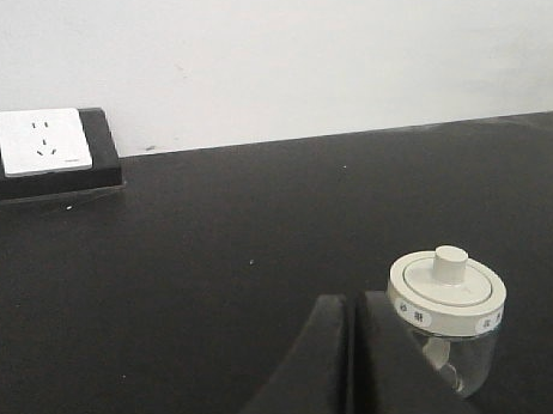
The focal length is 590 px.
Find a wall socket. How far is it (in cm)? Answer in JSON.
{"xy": [38, 140], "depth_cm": 64.8}
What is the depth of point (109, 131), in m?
0.704
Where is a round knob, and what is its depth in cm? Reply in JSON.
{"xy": [449, 268], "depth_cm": 38.6}
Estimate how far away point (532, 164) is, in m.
0.895
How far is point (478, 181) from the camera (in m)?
0.808
